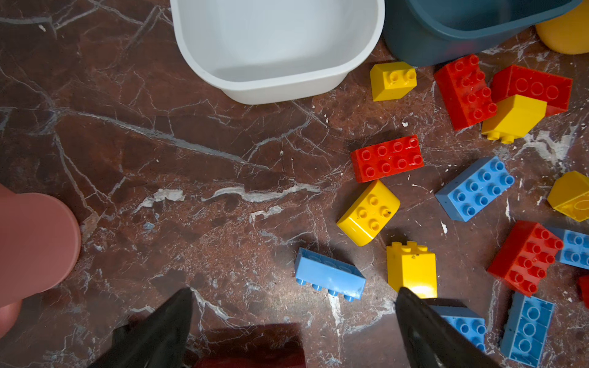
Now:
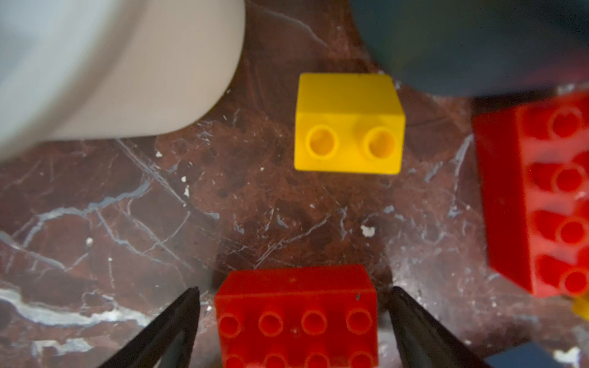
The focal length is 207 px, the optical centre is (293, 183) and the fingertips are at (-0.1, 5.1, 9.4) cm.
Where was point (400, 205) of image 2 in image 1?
[415, 111]
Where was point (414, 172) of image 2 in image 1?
[417, 97]
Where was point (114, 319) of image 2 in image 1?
[295, 190]
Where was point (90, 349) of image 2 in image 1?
[282, 210]
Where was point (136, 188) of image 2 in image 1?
[304, 123]
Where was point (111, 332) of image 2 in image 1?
[293, 198]
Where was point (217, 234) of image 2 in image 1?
[342, 137]
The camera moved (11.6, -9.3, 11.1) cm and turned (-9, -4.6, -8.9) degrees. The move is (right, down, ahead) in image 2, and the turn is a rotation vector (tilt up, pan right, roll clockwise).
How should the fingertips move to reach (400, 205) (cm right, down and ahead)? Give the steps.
In image 1: (415, 111)
Lens distortion: small, but non-square pixels can throw off triangulation
Estimated depth ≈ 9.1 cm
Right of the camera = (x - centre x) * depth / focal length = (400 - 293) * 9.1 / 207 = 4.7 cm
Down from the camera = (y - centre y) * depth / focal length = (205 - 183) * 9.1 / 207 = 1.0 cm
Offset = (right, down, depth) - fingertips = (4.7, 1.0, 9.1) - (-0.1, 5.1, 9.4) = (4.8, -4.1, -0.3) cm
If I closed now, would that point be between the fingertips? no
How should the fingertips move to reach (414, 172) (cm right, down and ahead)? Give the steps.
In image 1: (417, 97)
Lens distortion: small, but non-square pixels can throw off triangulation
Estimated depth ≈ 8.9 cm
Right of the camera = (x - centre x) * depth / focal length = (414 - 293) * 8.9 / 207 = 5.2 cm
Down from the camera = (y - centre y) * depth / focal length = (172 - 183) * 8.9 / 207 = -0.5 cm
Offset = (right, down, depth) - fingertips = (5.2, -0.5, 8.9) - (-0.1, 5.1, 9.4) = (5.3, -5.6, -0.5) cm
If I closed now, would that point be between the fingertips? no
